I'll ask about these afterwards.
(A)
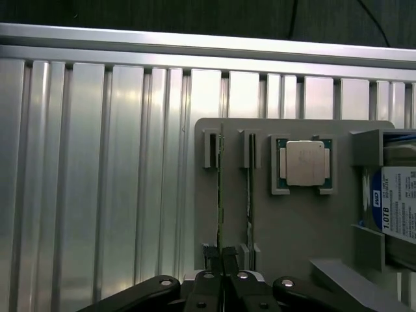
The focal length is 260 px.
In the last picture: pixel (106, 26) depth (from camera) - 1095mm.
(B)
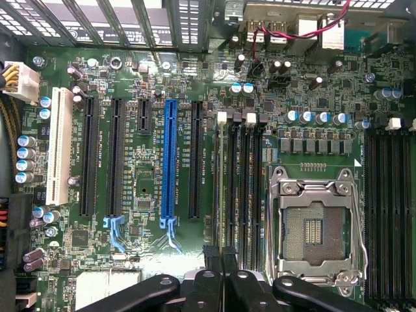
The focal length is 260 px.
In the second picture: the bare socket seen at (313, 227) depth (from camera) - 204mm.
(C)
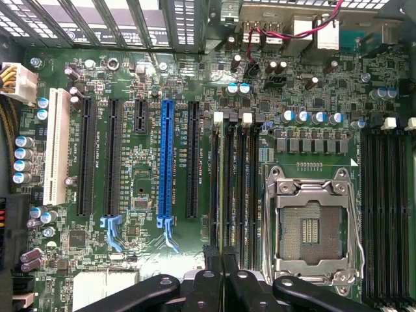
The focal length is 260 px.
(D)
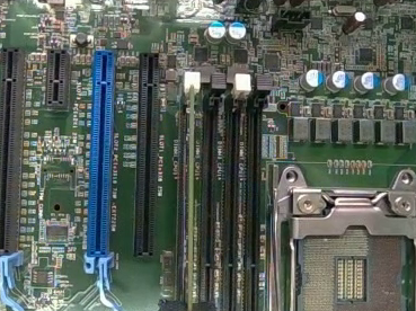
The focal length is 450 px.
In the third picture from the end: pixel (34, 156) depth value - 195mm.
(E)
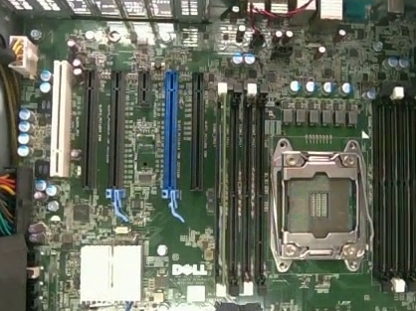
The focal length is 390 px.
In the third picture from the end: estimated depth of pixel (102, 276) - 189mm.
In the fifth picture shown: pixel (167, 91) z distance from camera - 301mm.
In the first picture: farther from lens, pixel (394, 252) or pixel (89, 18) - Pixel (89, 18).
